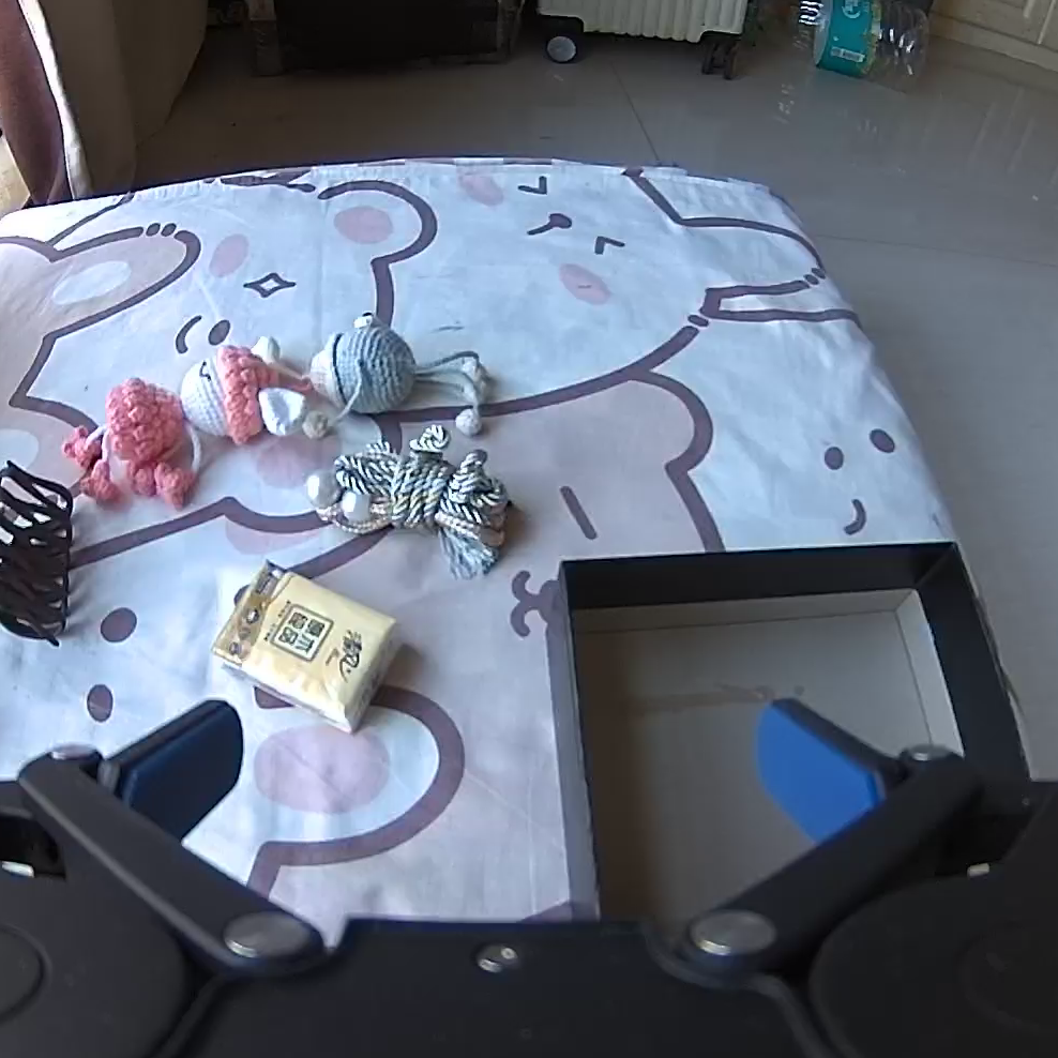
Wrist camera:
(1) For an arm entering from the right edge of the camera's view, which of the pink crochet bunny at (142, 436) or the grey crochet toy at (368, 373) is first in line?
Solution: the grey crochet toy
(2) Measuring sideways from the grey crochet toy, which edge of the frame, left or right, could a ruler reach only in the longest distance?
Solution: right
